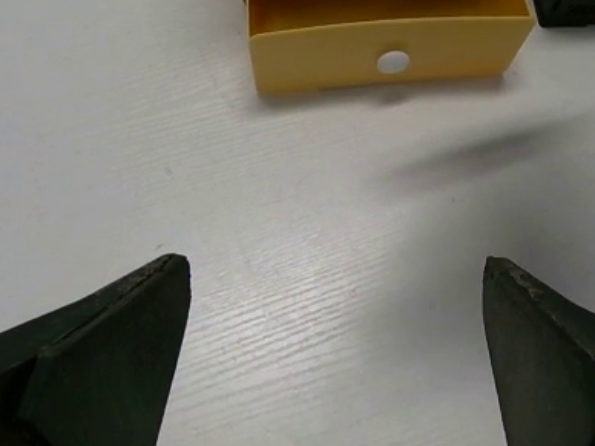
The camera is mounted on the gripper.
Report the depth value at the open yellow drawer at [336, 59].
39.3 cm.
Please tell me the depth of pixel [80, 134] as seen from the camera.
41.7 cm.
How far does pixel [424, 144] lie from the point of view of this shot?
41.0 cm.
whats closer to the camera pixel [506, 17] or pixel [549, 353]
Pixel [549, 353].
Is the camera more than 23 cm away from pixel [374, 203]? Reply YES or NO.
YES.
i need the depth for pixel [542, 279]
37.4 cm.
Pixel [9, 310] is how far from the camera?
37.4 cm.
